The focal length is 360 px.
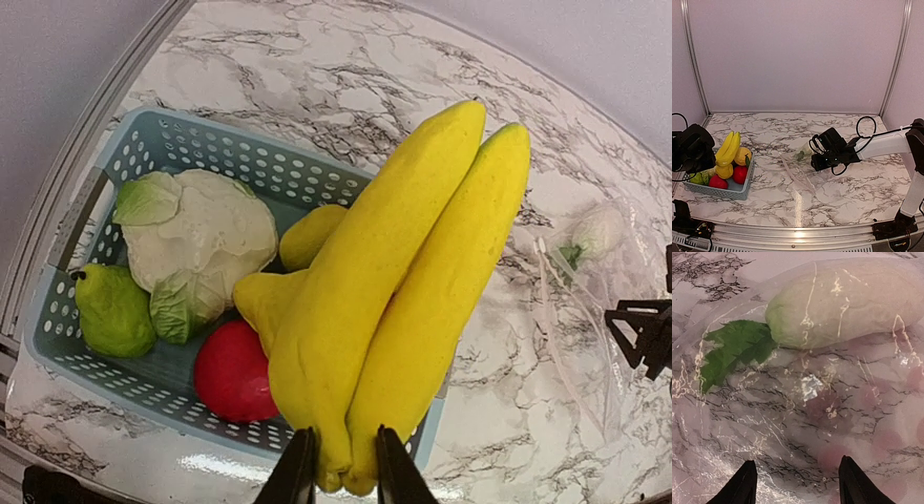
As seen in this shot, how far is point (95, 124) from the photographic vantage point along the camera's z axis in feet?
1.023

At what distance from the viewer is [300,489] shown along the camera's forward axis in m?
0.065

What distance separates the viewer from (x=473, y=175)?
5.57 inches

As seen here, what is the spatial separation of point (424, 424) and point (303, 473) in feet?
0.586

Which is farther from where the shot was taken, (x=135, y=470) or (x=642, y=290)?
(x=642, y=290)

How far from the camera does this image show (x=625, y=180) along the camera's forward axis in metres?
0.497

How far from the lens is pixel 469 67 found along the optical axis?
0.457m

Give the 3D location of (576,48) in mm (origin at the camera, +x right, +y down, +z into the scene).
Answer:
(416, -375, 460)

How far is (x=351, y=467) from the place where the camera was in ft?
0.333

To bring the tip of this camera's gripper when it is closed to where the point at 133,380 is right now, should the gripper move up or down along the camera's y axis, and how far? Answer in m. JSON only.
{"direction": "down", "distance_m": 0.041}

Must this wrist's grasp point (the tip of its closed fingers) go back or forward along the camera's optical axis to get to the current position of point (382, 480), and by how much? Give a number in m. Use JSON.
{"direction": "back", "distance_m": 0.019}

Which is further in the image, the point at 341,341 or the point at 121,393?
the point at 121,393

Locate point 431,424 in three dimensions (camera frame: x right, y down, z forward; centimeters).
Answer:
(6.2, 11.5, 22.4)

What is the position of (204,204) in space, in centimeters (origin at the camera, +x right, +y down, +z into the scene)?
(-9.8, -3.9, 24.0)

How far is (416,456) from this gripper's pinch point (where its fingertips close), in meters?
0.158

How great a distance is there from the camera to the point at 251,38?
0.380 meters

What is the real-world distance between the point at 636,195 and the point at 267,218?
65.3 centimetres

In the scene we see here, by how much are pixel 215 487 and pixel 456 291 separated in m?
0.265

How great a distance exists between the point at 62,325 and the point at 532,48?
0.755 metres

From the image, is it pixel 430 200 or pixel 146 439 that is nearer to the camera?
pixel 430 200

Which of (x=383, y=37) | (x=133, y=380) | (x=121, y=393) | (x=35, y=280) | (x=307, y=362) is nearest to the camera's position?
(x=307, y=362)

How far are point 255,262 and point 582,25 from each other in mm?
635

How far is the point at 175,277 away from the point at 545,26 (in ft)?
2.140

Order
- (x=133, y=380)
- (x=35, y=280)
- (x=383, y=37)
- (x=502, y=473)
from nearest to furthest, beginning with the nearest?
1. (x=133, y=380)
2. (x=35, y=280)
3. (x=502, y=473)
4. (x=383, y=37)

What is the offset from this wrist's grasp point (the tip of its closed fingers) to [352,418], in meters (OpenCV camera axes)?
(0.002, 0.001, 0.019)

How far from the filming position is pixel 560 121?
482 mm

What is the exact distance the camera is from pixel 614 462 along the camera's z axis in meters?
0.342
